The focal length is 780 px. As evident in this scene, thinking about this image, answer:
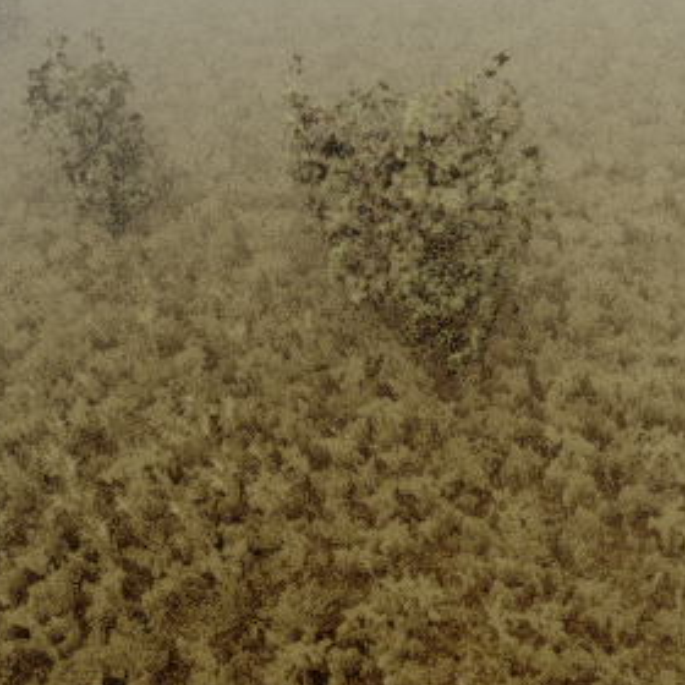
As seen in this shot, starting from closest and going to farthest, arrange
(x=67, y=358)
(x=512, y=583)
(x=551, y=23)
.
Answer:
(x=512, y=583) < (x=67, y=358) < (x=551, y=23)

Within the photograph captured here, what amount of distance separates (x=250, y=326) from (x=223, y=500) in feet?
10.4

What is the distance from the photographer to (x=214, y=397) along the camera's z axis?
10.6 metres

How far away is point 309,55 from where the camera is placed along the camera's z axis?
1838 cm

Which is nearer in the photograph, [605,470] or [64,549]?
[605,470]

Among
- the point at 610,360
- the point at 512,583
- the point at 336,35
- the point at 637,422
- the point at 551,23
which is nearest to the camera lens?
the point at 512,583

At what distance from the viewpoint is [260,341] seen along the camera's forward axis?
11.0 m

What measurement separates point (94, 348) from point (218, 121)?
6.76m

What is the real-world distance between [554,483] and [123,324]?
262 inches

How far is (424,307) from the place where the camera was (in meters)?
9.39

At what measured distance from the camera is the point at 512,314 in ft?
34.0

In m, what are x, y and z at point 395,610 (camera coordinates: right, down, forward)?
(0.51, 2.65, 8.10)

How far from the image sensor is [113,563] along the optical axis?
8754mm

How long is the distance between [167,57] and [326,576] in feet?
52.4

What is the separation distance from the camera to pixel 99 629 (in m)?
8.34

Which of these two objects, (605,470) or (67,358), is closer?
(605,470)

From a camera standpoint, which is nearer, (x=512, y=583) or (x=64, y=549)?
(x=512, y=583)

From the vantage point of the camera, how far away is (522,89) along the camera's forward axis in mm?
15114

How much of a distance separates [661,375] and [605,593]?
9.37 feet

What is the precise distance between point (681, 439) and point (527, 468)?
5.35 ft

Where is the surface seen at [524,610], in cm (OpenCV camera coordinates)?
(180, 263, 808)

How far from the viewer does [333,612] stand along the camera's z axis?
8.43 metres

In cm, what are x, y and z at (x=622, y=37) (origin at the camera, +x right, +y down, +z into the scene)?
(565, -620, 1557)
